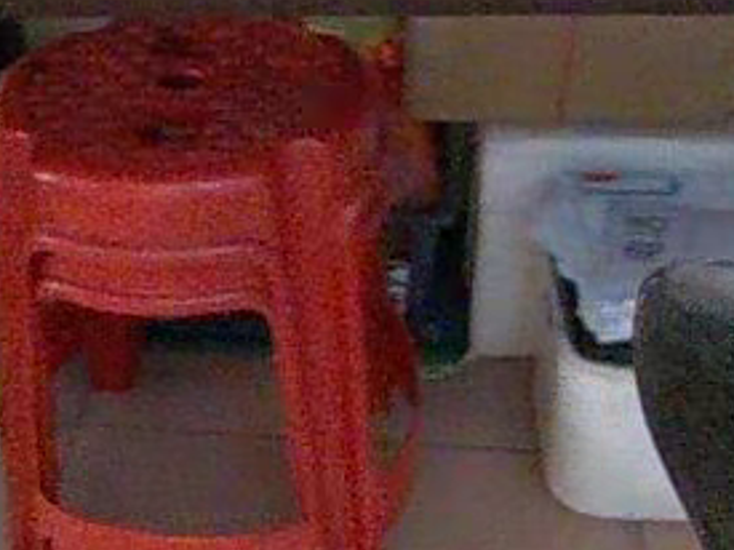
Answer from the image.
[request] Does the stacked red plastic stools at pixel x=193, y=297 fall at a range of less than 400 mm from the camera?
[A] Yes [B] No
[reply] [B]
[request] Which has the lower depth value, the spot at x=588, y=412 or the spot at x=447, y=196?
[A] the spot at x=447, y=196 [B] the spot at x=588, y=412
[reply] [B]
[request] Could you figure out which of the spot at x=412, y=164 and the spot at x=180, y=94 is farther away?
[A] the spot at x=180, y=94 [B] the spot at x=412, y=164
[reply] [B]
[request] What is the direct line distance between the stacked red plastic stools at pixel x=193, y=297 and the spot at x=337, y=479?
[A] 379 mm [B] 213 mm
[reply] [B]
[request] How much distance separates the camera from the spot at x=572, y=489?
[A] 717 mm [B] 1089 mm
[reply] [B]
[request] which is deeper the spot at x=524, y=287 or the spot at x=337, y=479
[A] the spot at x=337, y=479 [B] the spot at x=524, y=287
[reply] [B]
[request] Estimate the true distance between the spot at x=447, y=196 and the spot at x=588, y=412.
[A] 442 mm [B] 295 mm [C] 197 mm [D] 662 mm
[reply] [B]
